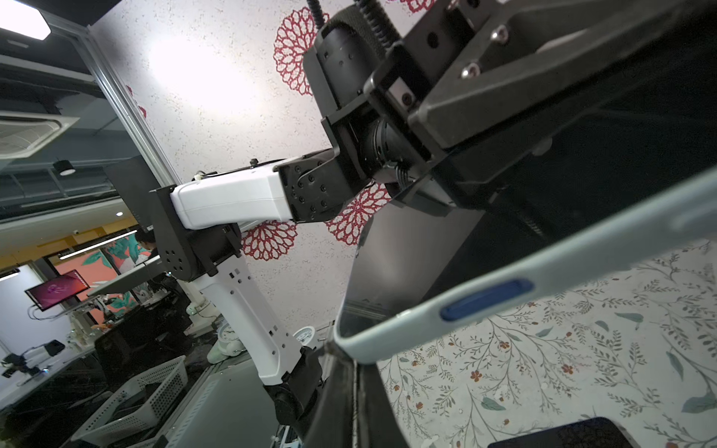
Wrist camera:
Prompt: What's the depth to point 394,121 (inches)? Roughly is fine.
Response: 5 inches

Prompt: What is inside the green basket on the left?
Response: The basket is white, not green

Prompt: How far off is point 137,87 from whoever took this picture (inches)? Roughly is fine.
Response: 25 inches

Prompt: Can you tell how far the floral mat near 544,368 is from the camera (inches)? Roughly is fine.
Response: 15 inches

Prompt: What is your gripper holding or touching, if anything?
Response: The gripper seems to be at the corner of a dark, flat panel with a pale rim and a blue oval on its edge.

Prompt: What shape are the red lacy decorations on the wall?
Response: Round, like flowers

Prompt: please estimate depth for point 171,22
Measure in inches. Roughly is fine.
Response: 23 inches

